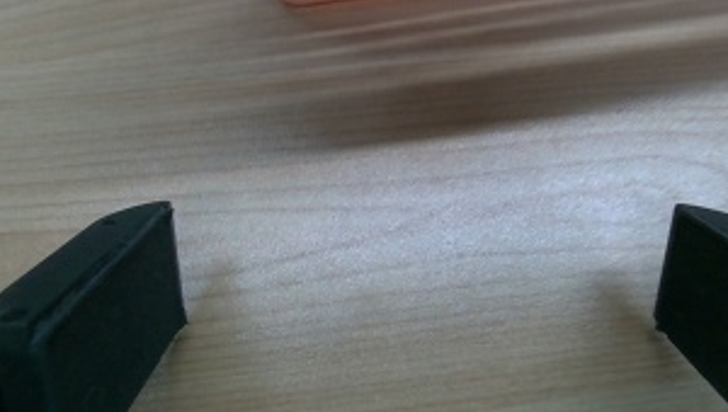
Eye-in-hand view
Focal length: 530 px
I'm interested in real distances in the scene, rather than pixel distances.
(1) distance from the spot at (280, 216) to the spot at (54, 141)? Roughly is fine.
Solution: 2 inches.
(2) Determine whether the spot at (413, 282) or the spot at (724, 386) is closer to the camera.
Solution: The spot at (724, 386).
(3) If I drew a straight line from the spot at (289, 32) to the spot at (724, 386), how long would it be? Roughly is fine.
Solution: 4 inches.
